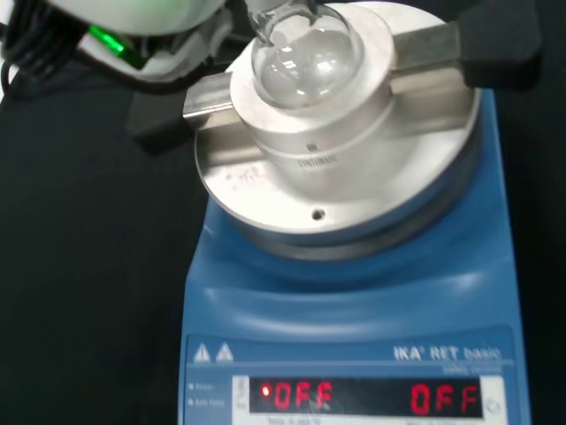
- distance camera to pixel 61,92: 50.1 cm
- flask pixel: 306,58
